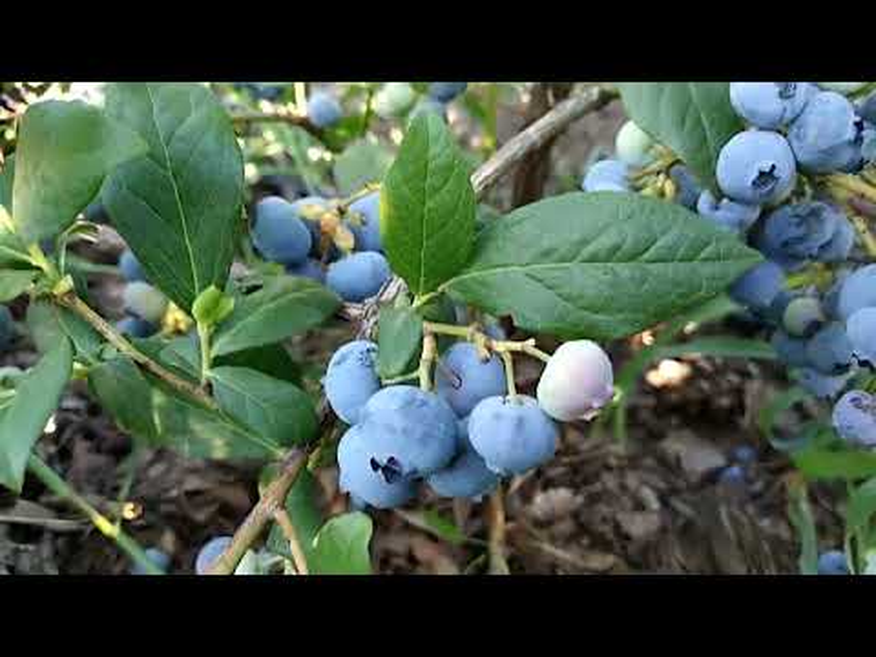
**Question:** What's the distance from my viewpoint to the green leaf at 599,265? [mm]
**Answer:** The depth is 278 millimetres.

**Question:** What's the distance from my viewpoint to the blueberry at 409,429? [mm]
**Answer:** The depth is 258 millimetres.

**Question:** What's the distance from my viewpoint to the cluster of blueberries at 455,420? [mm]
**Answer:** The depth is 268 millimetres.

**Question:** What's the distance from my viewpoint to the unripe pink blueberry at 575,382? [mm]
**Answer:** The depth is 260 millimetres.

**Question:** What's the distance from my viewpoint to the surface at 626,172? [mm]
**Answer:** The depth is 344 millimetres.

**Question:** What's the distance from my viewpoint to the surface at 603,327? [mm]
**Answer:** The depth is 279 millimetres.

